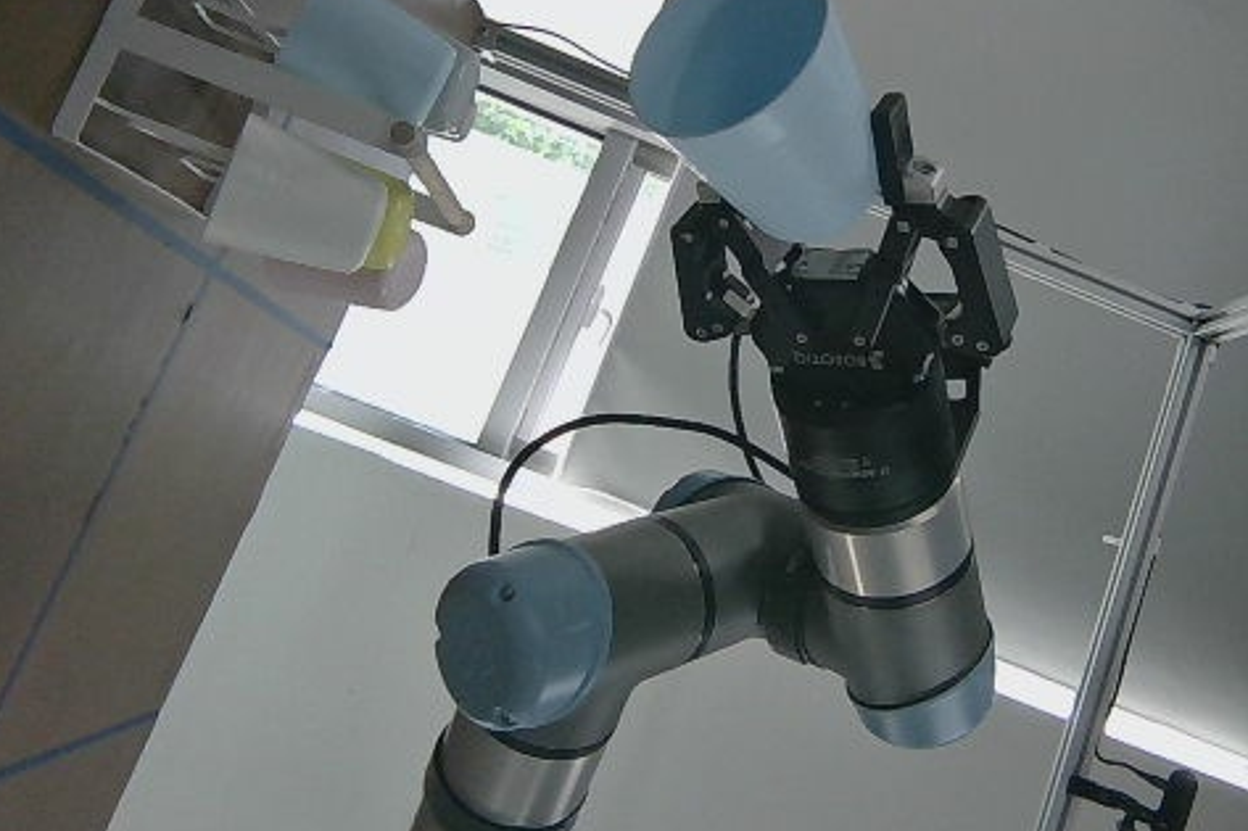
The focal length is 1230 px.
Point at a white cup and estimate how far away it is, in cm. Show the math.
Pixel: (748, 80)
Opposite edges: (705, 175), (840, 31)
Apparent size = sqrt((840 - 705)^2 + (175 - 31)^2) = 197 px
Physical size: about 7.5 cm
Depth = focal length * physical size / apparent size = 1230 * 7.5 / 197 = 46.8 cm
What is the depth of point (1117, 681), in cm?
134.3
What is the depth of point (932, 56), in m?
2.765
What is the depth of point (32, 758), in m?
0.943
